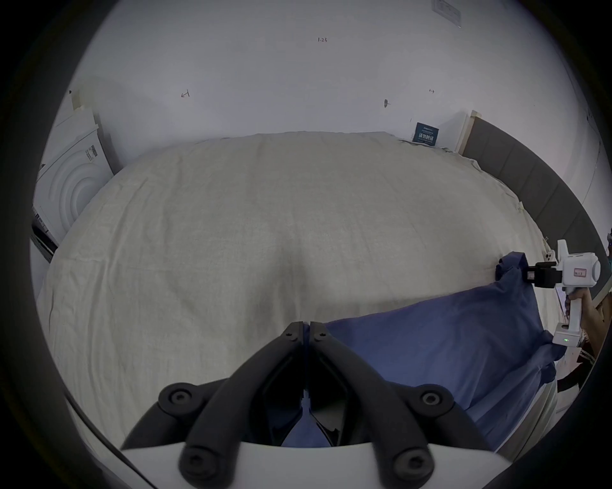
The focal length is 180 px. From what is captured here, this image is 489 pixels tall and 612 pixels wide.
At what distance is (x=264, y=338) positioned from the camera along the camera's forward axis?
0.604 feet

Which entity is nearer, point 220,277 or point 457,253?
point 220,277

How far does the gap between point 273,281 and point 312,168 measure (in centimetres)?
32.2

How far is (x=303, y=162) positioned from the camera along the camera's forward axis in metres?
0.456

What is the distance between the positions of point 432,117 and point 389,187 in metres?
0.846

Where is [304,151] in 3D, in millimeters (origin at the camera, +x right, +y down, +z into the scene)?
(-7, -293, 518)

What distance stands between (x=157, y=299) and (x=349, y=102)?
99.8cm

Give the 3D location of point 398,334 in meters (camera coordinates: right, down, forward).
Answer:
(0.105, 0.102, 0.173)

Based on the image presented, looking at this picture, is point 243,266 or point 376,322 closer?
point 376,322

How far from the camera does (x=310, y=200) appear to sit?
341 mm

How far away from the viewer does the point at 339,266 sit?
0.249 meters

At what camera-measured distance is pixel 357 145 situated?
1.917ft

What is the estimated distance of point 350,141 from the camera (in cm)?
61.3

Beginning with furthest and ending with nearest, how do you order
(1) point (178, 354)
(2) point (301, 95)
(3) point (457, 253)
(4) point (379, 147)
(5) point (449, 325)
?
(2) point (301, 95) → (4) point (379, 147) → (3) point (457, 253) → (5) point (449, 325) → (1) point (178, 354)

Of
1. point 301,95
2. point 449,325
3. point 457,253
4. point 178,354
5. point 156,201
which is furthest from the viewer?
point 301,95

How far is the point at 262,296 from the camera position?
0.709ft

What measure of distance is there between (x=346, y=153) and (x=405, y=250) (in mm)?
392

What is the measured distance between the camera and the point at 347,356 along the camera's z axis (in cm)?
7.0

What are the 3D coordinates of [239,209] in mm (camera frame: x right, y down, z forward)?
(-126, -68, 318)

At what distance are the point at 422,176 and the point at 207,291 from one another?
0.611 metres

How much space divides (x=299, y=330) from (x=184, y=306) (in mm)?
192

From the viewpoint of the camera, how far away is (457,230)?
313mm

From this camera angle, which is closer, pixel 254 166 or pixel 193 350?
pixel 193 350
